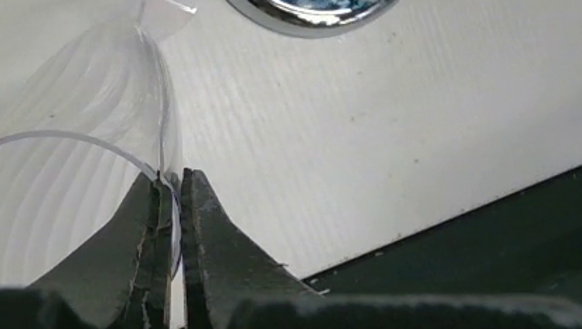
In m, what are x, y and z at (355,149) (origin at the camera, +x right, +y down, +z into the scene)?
(0.038, -0.010, 0.386)

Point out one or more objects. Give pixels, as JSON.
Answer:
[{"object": "clear wine glass", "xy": [52, 186]}]

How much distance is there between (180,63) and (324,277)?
157 mm

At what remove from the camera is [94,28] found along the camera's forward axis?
0.33 metres

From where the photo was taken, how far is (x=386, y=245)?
1.304 feet

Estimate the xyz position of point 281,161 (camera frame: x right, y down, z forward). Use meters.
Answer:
(-0.007, -0.002, 0.372)

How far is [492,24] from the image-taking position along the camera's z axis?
1.349ft

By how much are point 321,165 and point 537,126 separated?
14.9 cm

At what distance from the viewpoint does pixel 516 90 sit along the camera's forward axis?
41.9cm

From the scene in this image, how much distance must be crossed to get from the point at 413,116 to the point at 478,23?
0.08 metres

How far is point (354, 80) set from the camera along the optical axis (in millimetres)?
384

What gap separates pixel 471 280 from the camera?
1.362ft

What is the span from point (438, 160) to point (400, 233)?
0.170ft

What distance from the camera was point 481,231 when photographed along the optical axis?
1.363ft

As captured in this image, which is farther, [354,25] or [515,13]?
[515,13]

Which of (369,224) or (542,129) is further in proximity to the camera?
(542,129)

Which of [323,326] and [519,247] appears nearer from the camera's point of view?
[323,326]

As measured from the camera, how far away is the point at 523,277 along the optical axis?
16.78 inches
